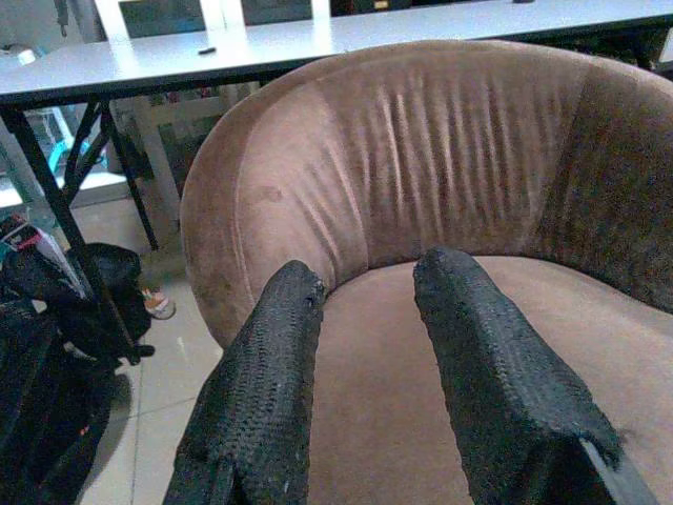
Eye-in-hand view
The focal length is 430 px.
**Question:** How long would a straight line from the surface at column 436, row 127 to the surface at column 409, row 220 be?
**Answer:** 16.9 centimeters

**Question:** checking depth order, the surface at column 477, row 305 or the surface at column 360, row 439 nearer the camera?
**Answer:** the surface at column 477, row 305

**Question:** depth of the surface at column 436, row 127
**Answer:** 75.6 centimeters

**Question:** Of the surface at column 108, row 307 and the surface at column 25, row 370, which has the smaller depth?
**Answer:** the surface at column 25, row 370

**Question:** Which has the larger depth value, the surface at column 654, row 375 or the surface at column 409, row 220?
**Answer:** the surface at column 409, row 220

**Question:** Distance between the surface at column 477, row 305 and the surface at column 25, row 370 please
**Answer:** 104.1 centimeters

